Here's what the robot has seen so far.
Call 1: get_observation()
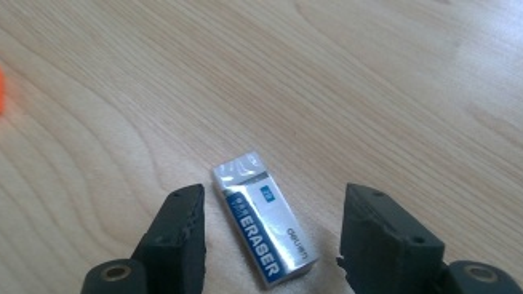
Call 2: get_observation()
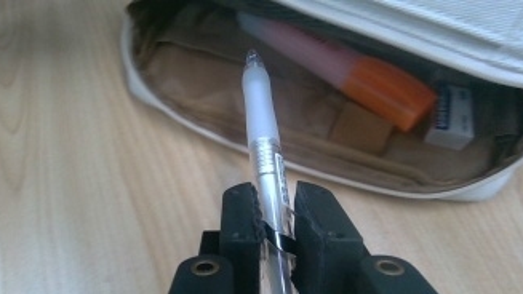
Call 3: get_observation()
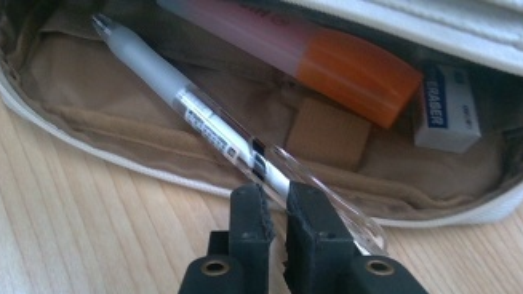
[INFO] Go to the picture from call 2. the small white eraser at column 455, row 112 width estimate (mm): 20
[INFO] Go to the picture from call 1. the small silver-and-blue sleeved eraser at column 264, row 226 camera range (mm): 111
